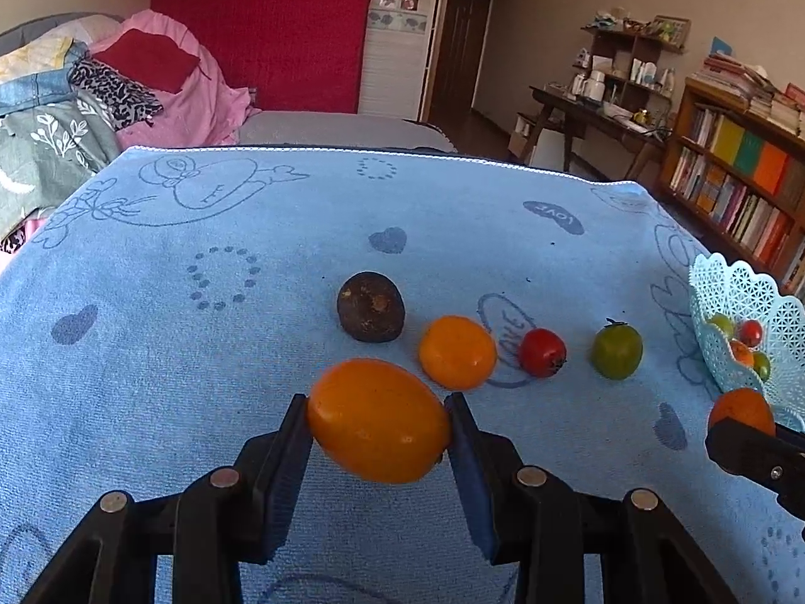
**Question:** Moving the blue towel at pixel column 156, row 330 the greatest distance sideways to touch a side border, which border, left or right, would it touch?
[A] right
[B] left
**Answer:** A

**Question:** Seen from the camera, does reaching the small oval orange fruit at pixel column 376, row 418 from its right put the hand between the red tomato at pixel column 540, row 353 and the small oval orange fruit at pixel column 376, row 418?
[A] no
[B] yes
**Answer:** B

**Question:** With two side-by-side cameras at this spot, which would have the bigger pixel offset between views: the small oval orange fruit at pixel column 376, row 418 or the red tomato at pixel column 540, row 353?
[A] the red tomato
[B] the small oval orange fruit
**Answer:** B

**Question:** Which way do you tap the green tomato at pixel column 618, row 347, right or left in this view, to open the gap between it and the small oval orange fruit at pixel column 376, row 418?
[A] right
[B] left
**Answer:** A

